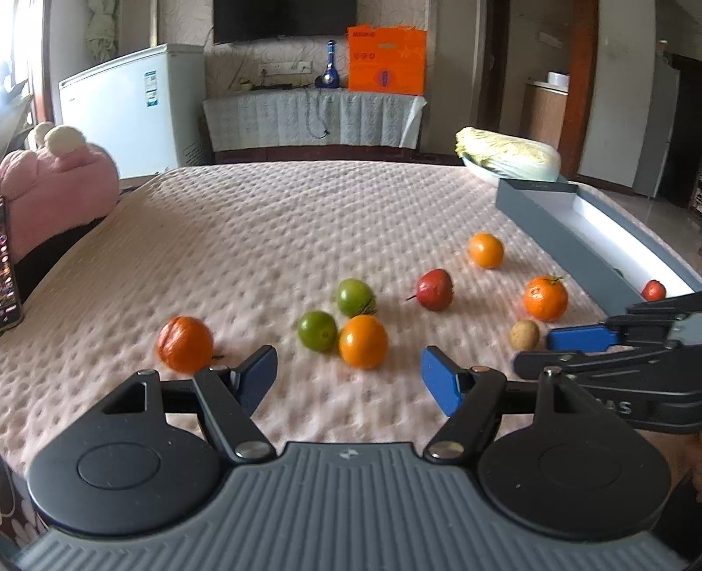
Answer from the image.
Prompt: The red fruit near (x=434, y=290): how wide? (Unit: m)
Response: I'd put it at 0.031 m.

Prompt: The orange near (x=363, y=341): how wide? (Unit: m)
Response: I'd put it at 0.031 m.

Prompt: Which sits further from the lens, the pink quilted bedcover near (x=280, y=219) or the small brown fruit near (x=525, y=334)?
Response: The pink quilted bedcover is farther.

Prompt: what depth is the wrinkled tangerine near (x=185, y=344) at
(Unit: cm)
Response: Close to 18.1 cm.

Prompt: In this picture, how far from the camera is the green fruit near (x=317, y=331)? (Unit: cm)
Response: 20.7 cm, roughly.

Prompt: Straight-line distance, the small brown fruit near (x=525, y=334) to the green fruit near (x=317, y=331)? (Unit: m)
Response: Around 0.145 m.

